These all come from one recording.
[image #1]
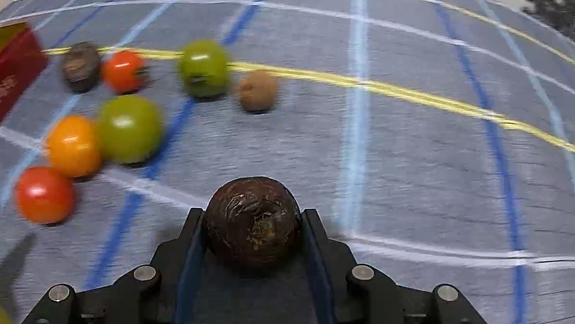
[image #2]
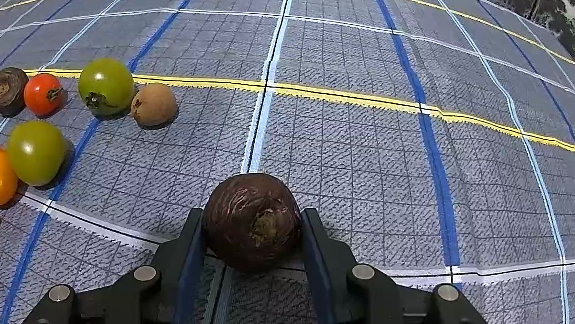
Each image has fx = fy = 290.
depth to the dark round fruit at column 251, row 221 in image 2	102 mm
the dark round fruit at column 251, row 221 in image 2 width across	37 mm
